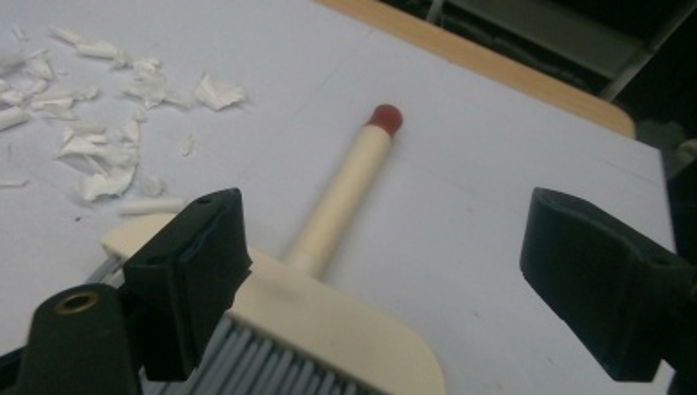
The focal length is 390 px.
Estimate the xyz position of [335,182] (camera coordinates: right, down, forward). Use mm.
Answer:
(-8, -9, 232)

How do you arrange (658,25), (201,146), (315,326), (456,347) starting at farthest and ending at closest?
1. (658,25)
2. (201,146)
3. (456,347)
4. (315,326)

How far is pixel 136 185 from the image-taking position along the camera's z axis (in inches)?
8.29

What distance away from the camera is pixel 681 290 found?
63 millimetres

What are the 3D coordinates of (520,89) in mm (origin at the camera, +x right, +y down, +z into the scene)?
(176, -110, 393)

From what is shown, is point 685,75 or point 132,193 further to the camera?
point 685,75

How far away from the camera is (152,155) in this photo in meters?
0.225

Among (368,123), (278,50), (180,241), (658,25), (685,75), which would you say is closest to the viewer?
(180,241)

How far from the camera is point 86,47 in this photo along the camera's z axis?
264 mm

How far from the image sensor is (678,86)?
165.5 centimetres

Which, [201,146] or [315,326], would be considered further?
[201,146]

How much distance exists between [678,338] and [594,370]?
172 millimetres

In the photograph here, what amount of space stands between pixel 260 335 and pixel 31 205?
0.439ft

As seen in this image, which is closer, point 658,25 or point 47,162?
point 47,162

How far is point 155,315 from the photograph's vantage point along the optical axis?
66mm

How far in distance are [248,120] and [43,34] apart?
15.6 centimetres

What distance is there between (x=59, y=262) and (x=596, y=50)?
1.709 m

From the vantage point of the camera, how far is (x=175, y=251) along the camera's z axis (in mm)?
69

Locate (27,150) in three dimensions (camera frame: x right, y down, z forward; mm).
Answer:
(-173, -25, 209)

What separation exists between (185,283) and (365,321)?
117 millimetres

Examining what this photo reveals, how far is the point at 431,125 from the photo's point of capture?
0.299 m

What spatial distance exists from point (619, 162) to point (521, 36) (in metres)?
1.363

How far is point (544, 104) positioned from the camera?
353mm
